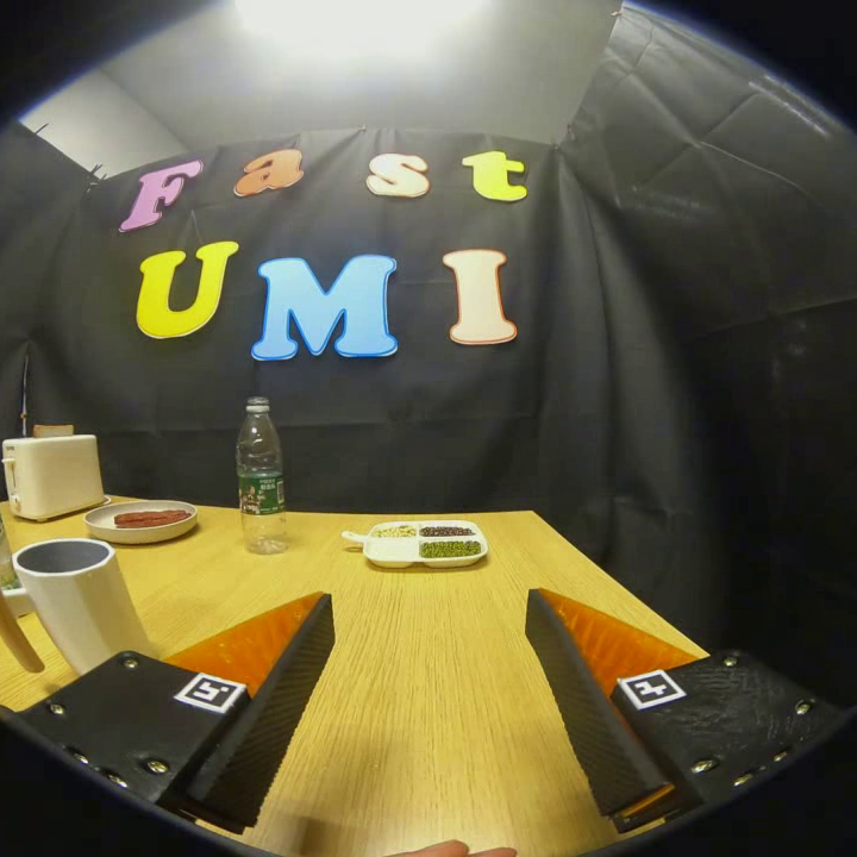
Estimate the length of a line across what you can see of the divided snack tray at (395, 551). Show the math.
Real size: about 15.3 cm
Edge pixels: (362, 543), (487, 543)
Apparent size = 487 - 362 = 125 px
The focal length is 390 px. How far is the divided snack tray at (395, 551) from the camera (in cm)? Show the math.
Depth = focal length * real size / apparent size = 390 * 15.3 / 125 = 47.7 cm
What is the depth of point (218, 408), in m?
0.811
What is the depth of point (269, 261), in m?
0.820
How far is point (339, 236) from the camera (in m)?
0.839
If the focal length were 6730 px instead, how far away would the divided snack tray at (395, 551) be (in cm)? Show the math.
Depth = focal length * real size / apparent size = 6730 * 15.3 / 125 = 823.8 cm
